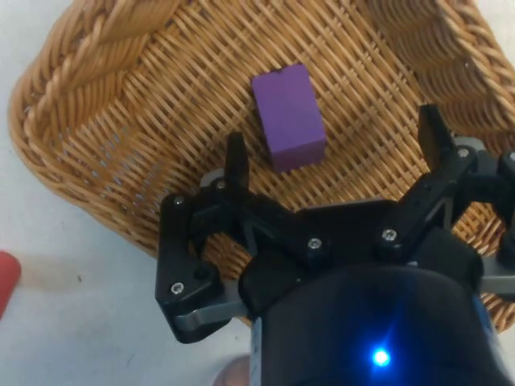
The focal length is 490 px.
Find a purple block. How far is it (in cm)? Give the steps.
Position in the image: (288, 110)
Opposite edges: (278, 70), (303, 164)
Apparent size = √((303 − 278)² + (164 − 70)²) = 97 px
True size ≈ 5.4 cm
Depth = focal length × true size ÷ apparent size = 490 × 5.4 ÷ 97 = 27.3 cm
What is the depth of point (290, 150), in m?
0.256
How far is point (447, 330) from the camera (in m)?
0.106
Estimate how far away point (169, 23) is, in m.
0.250
